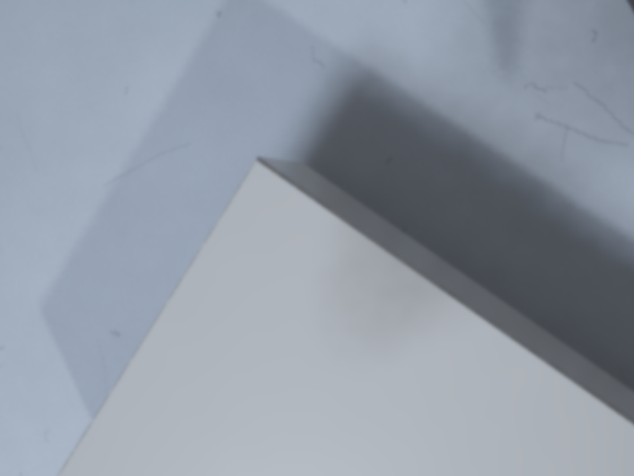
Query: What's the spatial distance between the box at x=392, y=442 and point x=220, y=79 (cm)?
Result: 10.6 centimeters
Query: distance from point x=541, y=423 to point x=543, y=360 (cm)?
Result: 1.3 centimeters
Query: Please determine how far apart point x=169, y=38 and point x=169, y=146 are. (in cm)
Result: 3.0 centimeters
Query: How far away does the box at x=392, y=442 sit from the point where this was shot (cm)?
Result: 16.7 centimeters
